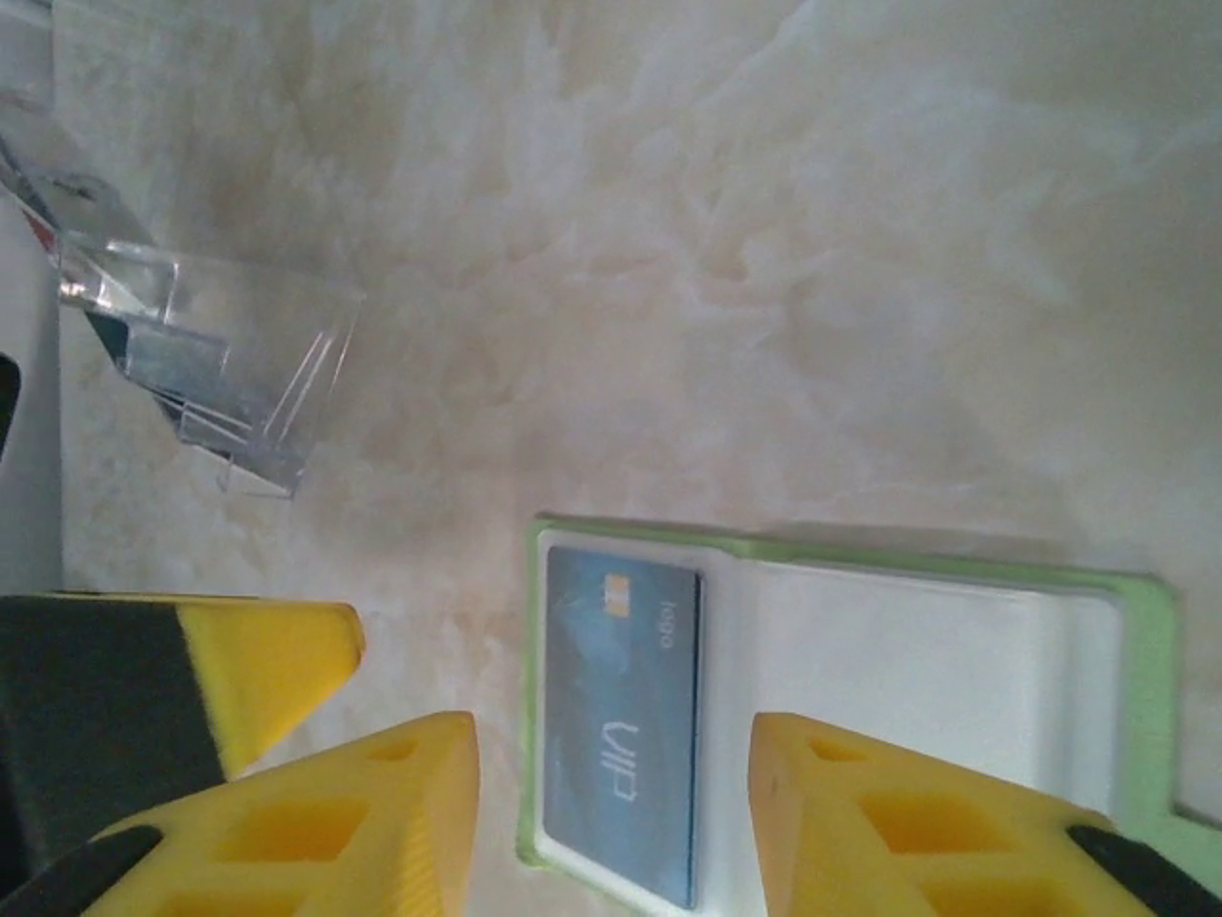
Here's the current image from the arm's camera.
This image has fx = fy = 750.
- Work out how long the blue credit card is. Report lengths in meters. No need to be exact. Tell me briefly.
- The real-world length of the blue credit card comes to approximately 0.08 m.
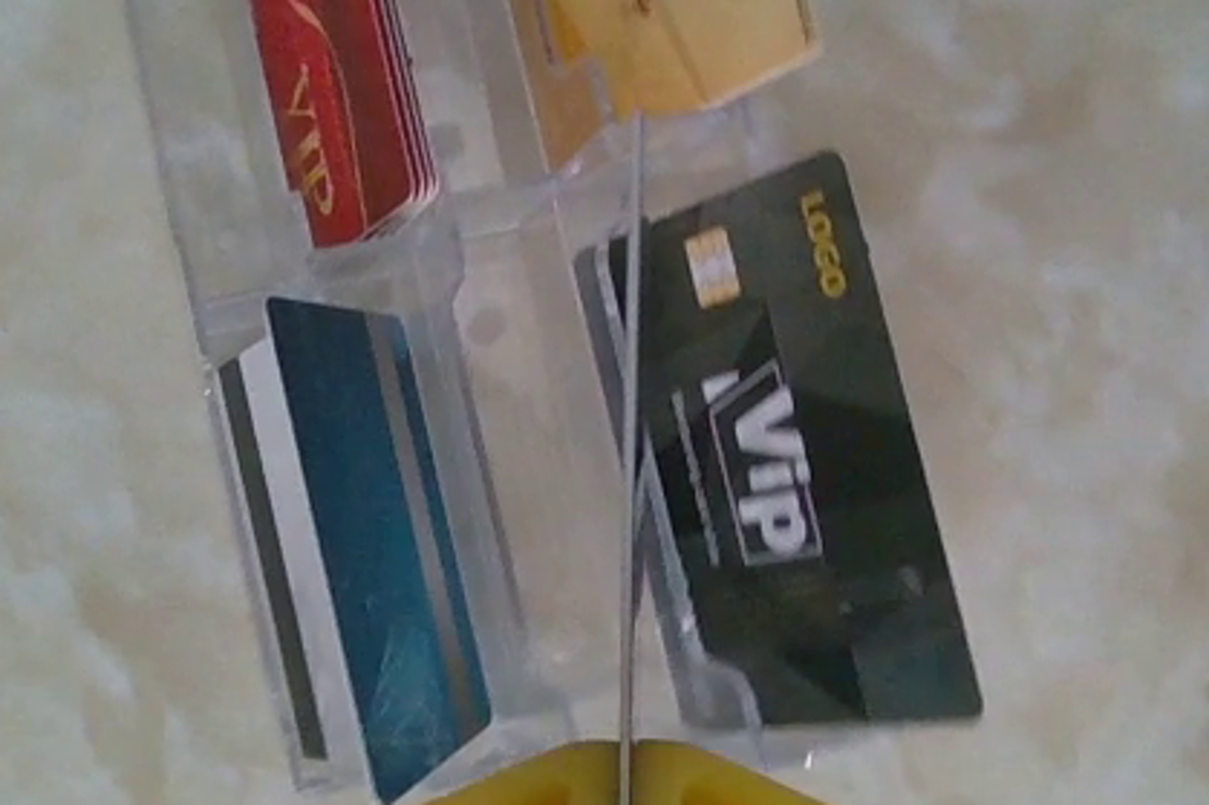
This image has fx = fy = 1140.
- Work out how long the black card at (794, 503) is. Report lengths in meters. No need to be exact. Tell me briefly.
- The real-world length of the black card at (794, 503) comes to approximately 0.08 m.
